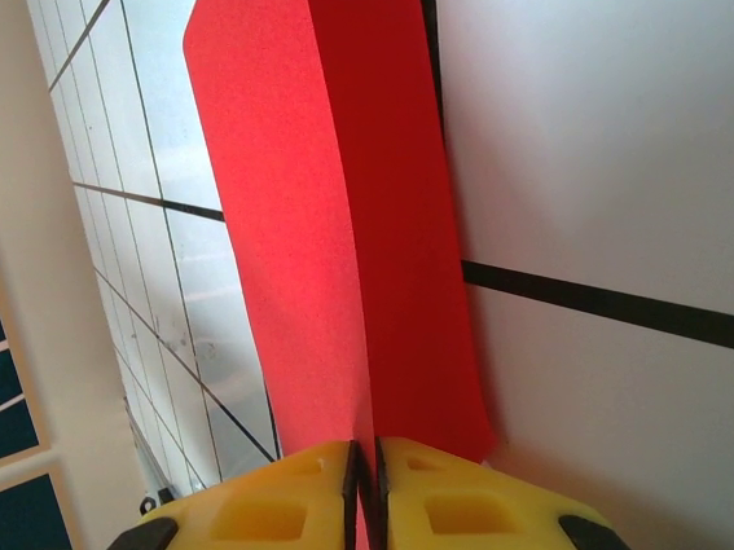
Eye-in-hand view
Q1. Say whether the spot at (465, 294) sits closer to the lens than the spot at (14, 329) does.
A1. Yes

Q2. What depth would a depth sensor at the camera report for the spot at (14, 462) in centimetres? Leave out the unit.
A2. 63.3

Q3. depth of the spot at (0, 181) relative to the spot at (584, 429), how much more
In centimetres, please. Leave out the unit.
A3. 48.8

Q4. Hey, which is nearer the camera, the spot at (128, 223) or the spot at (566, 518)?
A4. spot at (566, 518)

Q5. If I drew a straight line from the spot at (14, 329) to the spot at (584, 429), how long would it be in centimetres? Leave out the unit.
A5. 69.7

